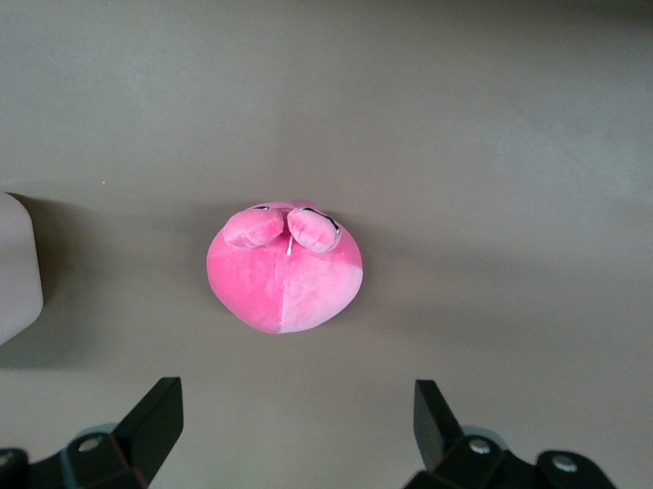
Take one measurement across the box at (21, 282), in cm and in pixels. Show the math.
Actual size ≈ 16.9 cm
Edge pixels: (21, 204), (21, 331)
Size in pixels = 331 − 204 = 127 px
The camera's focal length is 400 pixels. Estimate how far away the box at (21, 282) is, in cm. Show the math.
Distance = focal length × actual size ÷ size in pixels = 400 × 16.9 ÷ 127 = 53.2 cm
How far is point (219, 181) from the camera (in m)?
0.529
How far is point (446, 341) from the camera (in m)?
0.582
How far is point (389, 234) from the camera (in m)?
0.547
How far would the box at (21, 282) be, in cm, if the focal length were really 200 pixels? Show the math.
Distance = focal length × actual size ÷ size in pixels = 200 × 16.9 ÷ 127 = 26.6 cm
